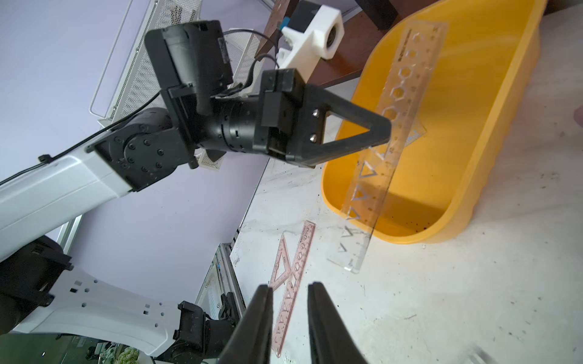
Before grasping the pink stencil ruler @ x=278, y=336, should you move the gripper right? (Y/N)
N.
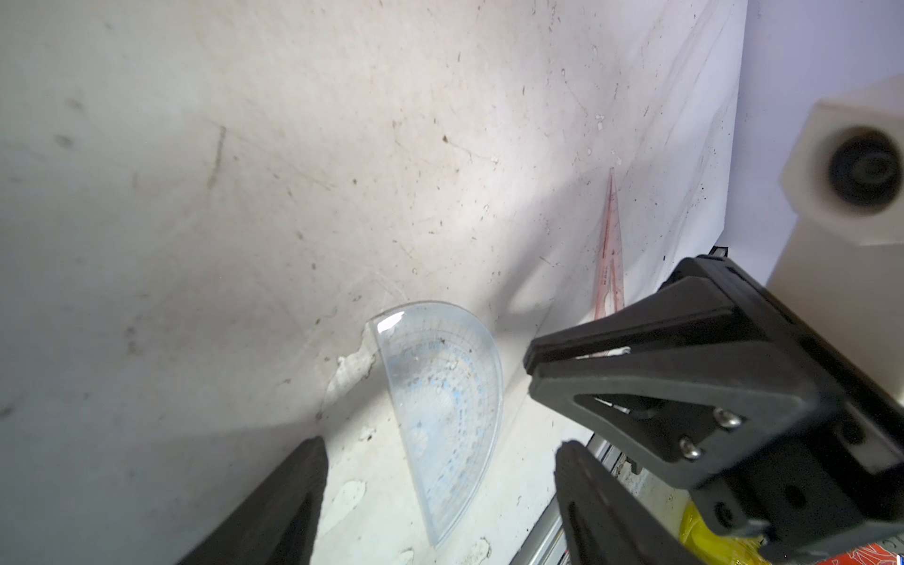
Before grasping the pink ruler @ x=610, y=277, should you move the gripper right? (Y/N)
Y.
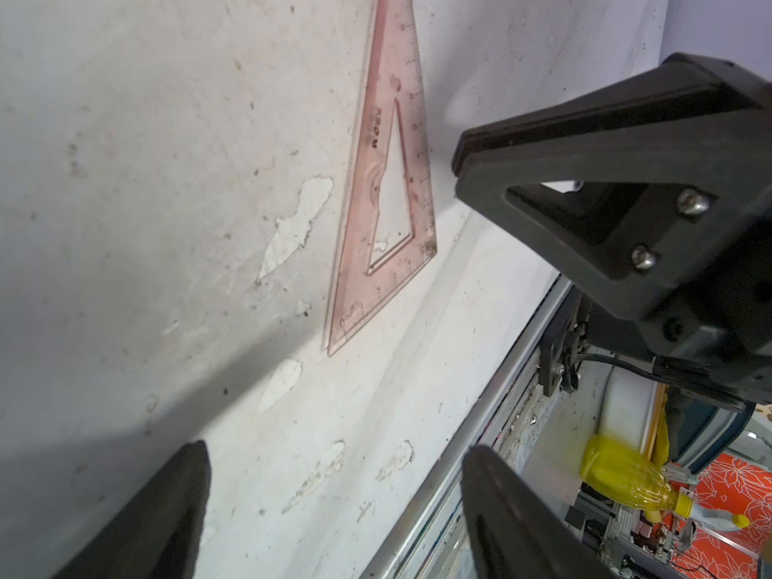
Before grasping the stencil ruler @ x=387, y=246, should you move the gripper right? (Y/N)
Y.
